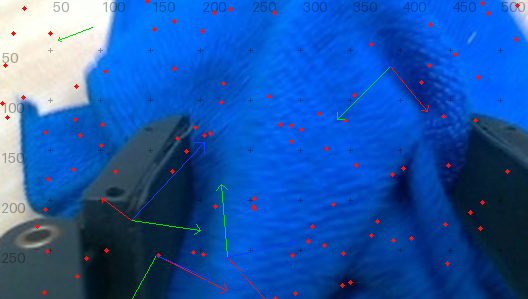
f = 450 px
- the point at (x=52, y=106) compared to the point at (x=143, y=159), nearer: the point at (x=143, y=159)
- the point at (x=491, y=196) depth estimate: 8 cm
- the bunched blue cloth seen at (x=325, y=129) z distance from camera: 9 cm
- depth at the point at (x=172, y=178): 8 cm
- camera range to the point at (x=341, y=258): 8 cm
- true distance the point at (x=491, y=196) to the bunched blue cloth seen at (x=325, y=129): 3 cm
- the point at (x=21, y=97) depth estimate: 15 cm
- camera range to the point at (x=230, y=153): 9 cm
